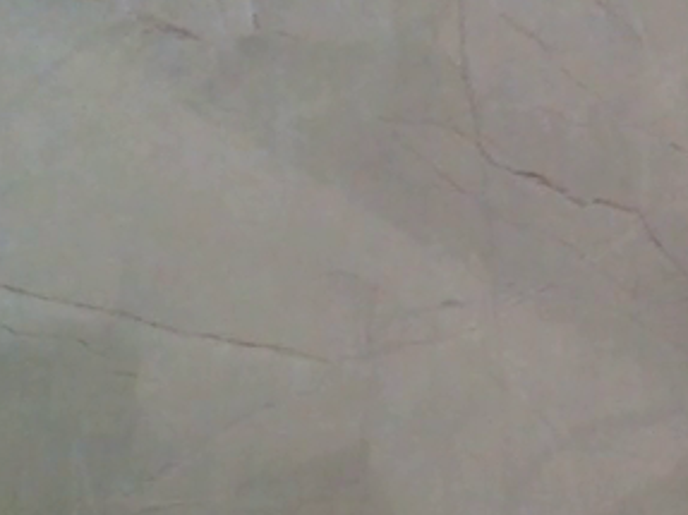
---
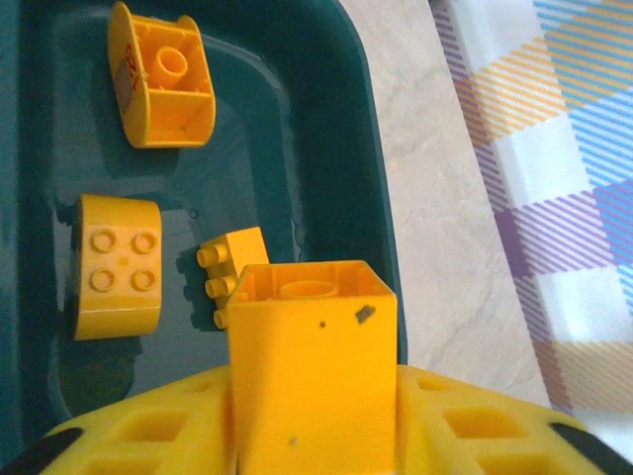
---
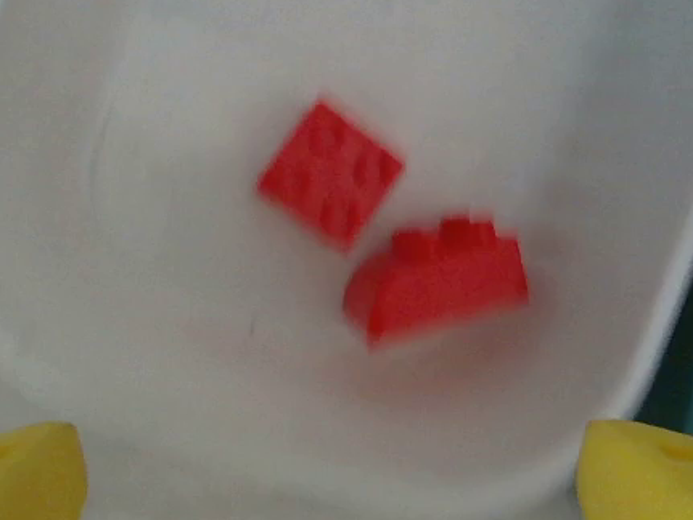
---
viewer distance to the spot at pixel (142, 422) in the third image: 19.3 centimetres.
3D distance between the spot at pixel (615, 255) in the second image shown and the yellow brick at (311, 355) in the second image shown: 47.7 centimetres.
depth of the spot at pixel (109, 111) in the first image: 15.7 centimetres.
